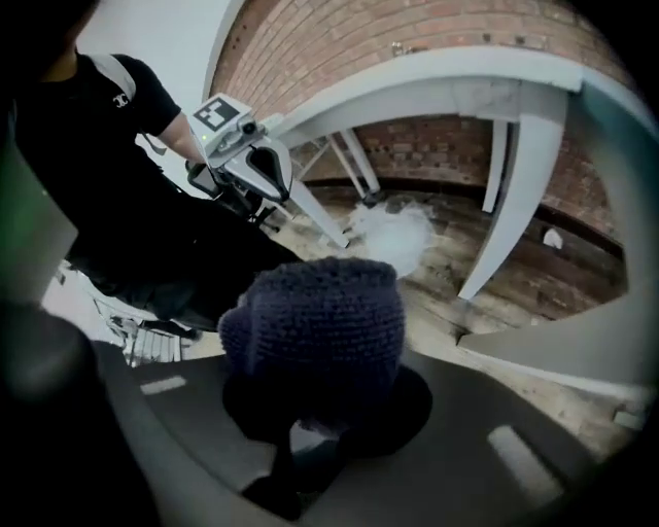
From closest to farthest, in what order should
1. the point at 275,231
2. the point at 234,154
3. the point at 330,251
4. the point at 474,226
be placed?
1. the point at 234,154
2. the point at 474,226
3. the point at 330,251
4. the point at 275,231

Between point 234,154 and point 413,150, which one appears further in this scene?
point 413,150

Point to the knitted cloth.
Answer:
[319,324]

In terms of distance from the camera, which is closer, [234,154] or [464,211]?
[234,154]

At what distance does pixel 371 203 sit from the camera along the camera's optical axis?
3.295 ft

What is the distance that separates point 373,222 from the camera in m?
0.907

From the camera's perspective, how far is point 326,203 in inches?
54.96

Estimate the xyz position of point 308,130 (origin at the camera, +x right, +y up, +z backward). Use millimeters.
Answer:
(-51, 267, -254)

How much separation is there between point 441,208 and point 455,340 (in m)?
0.701

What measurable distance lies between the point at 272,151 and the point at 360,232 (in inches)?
32.76

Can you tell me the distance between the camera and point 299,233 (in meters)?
1.424

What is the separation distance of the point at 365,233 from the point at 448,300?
59.7cm

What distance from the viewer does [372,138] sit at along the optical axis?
743mm

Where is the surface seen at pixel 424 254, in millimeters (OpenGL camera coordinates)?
(465, 40, -723)

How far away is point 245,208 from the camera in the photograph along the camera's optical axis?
150.7 centimetres

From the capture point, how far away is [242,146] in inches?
6.74

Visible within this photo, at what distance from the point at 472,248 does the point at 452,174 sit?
0.411 metres

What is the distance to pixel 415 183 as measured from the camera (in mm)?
867
